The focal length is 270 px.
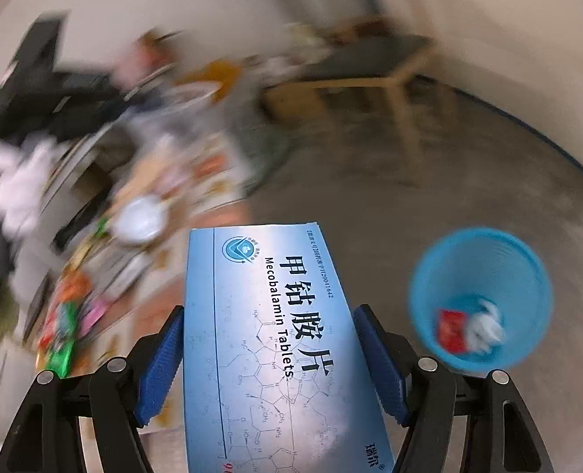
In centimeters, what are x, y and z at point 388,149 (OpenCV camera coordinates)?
(39.4, -34.7, 100.4)

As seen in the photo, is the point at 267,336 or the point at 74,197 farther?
the point at 74,197

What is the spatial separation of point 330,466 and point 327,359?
0.041 metres

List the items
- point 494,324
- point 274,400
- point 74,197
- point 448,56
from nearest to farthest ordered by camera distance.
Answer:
point 274,400, point 494,324, point 448,56, point 74,197

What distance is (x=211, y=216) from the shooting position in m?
0.348

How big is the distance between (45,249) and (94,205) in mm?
464

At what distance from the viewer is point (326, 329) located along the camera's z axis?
10.0 centimetres

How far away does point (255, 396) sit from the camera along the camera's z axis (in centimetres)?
8.1

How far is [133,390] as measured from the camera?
59 mm

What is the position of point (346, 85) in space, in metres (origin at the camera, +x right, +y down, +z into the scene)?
(0.161, -0.426, 0.673)

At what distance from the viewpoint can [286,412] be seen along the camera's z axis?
0.078 meters

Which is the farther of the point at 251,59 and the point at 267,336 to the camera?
the point at 251,59

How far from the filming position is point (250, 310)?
0.103 m

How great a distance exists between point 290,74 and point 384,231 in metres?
1.064

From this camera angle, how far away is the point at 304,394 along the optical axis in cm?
8.3

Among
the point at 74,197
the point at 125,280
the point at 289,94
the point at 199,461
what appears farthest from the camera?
the point at 74,197

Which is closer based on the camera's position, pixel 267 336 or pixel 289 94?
pixel 267 336

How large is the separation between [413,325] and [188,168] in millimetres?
614

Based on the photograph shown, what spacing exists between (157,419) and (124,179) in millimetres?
1582

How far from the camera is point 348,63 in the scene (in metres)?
0.708

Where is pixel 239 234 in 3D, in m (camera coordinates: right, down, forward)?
(-0.025, -0.001, 0.127)

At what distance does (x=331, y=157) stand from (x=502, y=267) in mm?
875

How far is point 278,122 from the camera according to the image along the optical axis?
1446 mm
